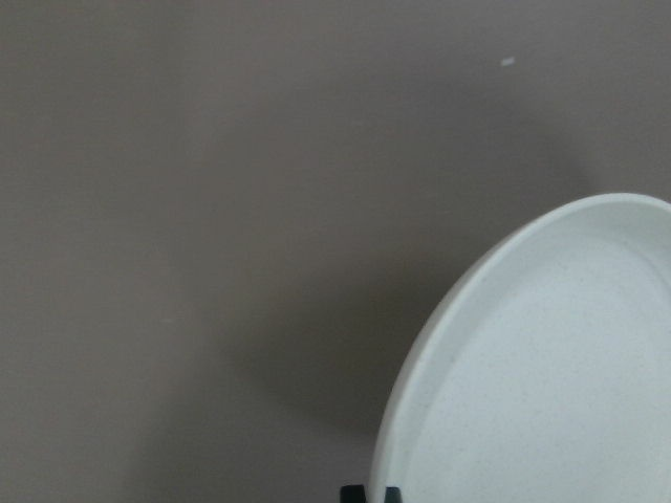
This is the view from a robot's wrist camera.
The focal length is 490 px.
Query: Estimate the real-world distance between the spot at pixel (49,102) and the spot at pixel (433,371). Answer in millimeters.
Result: Close to 183 mm.
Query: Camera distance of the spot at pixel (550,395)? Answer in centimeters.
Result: The depth is 19.6 cm.
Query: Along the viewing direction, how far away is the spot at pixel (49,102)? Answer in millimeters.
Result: Estimated at 196 mm.
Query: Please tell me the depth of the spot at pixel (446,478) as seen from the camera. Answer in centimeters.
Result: 17.6 cm or so.
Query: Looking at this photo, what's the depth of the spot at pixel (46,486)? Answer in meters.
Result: The camera is 0.235 m from the spot at pixel (46,486).
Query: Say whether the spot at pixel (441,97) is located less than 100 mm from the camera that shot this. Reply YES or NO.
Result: NO
